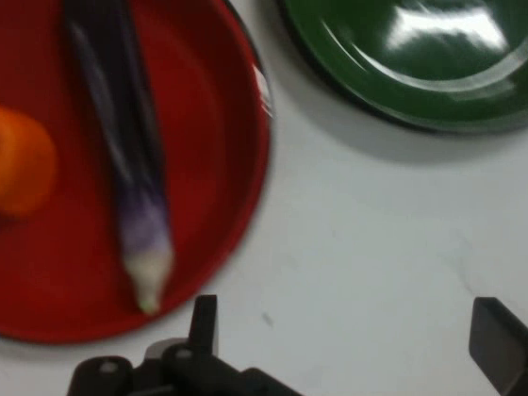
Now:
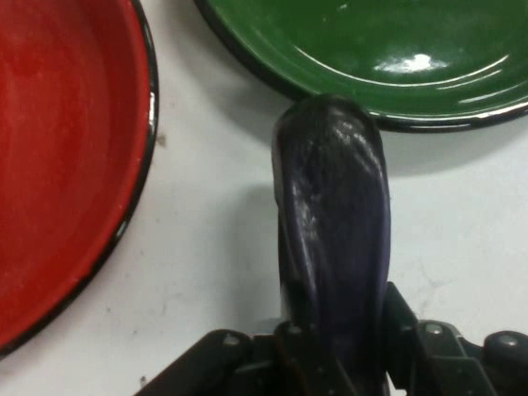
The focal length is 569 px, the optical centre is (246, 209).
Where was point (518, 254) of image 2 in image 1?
out of view
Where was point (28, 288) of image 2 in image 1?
[188, 255]
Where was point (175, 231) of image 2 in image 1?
[284, 210]
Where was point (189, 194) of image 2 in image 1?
[292, 183]
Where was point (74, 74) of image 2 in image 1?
[204, 96]
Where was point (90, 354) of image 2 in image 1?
[229, 298]
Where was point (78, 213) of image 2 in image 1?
[215, 200]
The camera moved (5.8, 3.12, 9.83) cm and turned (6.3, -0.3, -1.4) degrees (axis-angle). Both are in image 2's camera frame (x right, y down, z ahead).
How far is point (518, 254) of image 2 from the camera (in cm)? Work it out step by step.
In image 1: out of view, so can't triangulate
Depth by eye ≈ 26.3 cm
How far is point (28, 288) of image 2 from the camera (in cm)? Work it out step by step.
In image 1: (188, 255)
Lens distortion: small
Corrected for the turn = (188, 255) rotated by (-6.3, 0.3, 1.4) degrees = (188, 317)
Disparity in x = 188 - 28 = 160 px
Pixels from centre = 188 - 246 = -58 px
Depth = (focal length × move right - pixels from centre × move ahead) / disparity = (569 × 5.8 - (-58) × 9.83) / 160 = (3300.2 - (-570.14)) / 160 = 3870.34 / 160 = 24.2 cm
